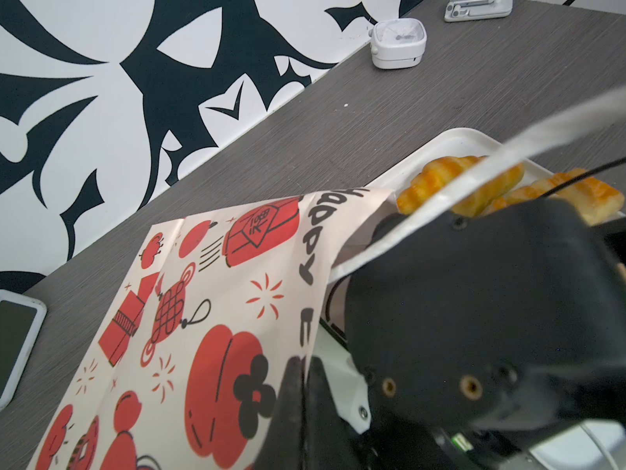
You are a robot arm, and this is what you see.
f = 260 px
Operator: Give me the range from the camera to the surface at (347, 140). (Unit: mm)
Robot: 424mm
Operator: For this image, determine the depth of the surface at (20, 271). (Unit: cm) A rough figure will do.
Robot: 43cm
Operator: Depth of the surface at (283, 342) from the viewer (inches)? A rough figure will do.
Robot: 4in
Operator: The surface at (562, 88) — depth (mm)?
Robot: 380mm
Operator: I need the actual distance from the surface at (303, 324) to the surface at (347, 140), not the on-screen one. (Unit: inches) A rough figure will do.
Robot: 15in
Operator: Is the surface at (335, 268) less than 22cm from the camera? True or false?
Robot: true
